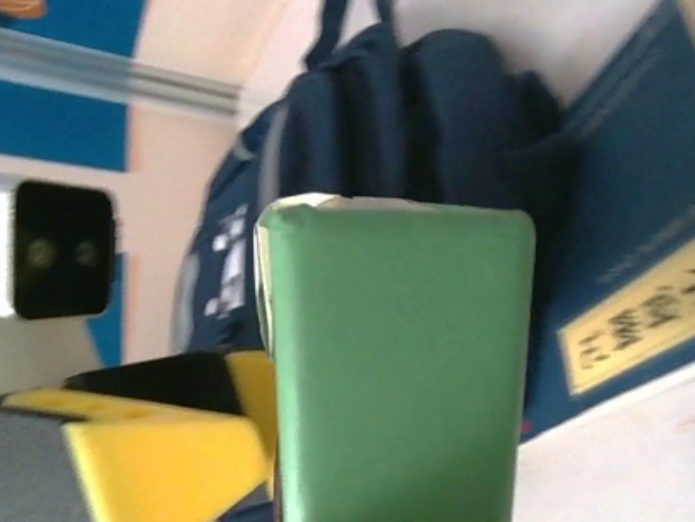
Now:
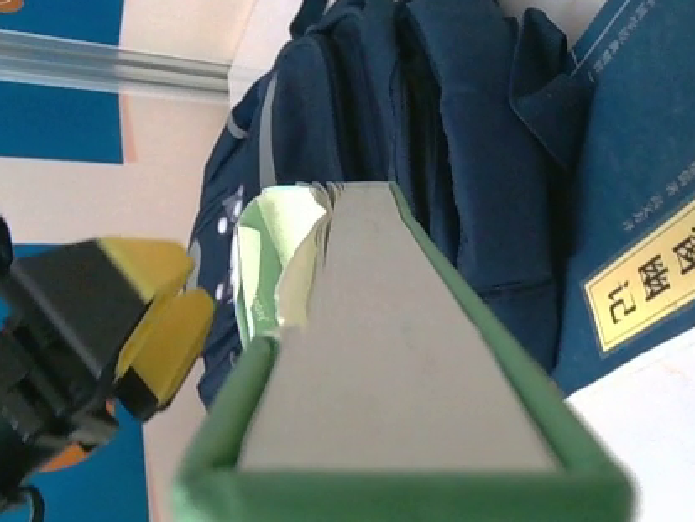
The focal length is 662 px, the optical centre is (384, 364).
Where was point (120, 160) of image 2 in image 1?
[123, 168]
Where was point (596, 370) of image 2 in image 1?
[566, 411]
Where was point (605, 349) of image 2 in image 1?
[575, 393]
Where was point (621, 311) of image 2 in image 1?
[593, 358]
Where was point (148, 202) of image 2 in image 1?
[147, 212]
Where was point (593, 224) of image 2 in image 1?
[573, 274]
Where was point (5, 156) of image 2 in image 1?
[11, 155]
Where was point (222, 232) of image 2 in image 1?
[218, 249]
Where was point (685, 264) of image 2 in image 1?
[653, 319]
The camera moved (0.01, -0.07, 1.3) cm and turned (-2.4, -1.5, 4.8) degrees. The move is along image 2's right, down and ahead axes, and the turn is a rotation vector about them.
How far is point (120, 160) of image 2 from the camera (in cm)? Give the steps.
Same point in image 1: (123, 168)
Lens distortion: small
Without the rotation = (123, 168) rotated by (2.4, 1.5, -4.8) degrees = (123, 162)
Shift in x = 123 - 120 = 3 px, too small to triangulate
Depth ~ 84.0 cm
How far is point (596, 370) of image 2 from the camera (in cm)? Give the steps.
Same point in image 1: (566, 411)
Lens distortion: small
Without the rotation = (566, 411) rotated by (2.4, 1.5, -4.8) degrees = (587, 367)
Shift in x = 587 - 596 = -9 px, too small to triangulate
Depth ~ 26.3 cm
